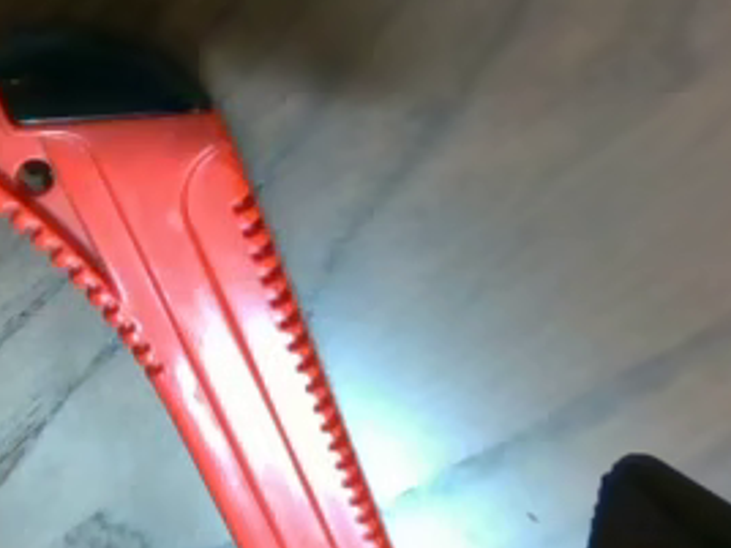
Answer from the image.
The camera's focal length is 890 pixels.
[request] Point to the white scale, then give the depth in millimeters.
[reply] I can't find the white scale in this picture.
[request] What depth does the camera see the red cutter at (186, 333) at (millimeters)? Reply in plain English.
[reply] Seen from the camera, the red cutter at (186, 333) lies at a depth of 130 millimeters.
